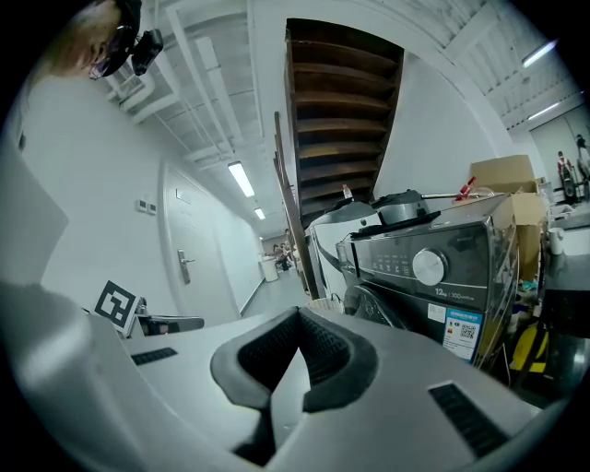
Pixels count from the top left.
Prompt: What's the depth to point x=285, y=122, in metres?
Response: 1.40 m

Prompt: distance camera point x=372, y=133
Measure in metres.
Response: 1.39 m

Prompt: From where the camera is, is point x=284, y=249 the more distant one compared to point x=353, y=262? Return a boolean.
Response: true

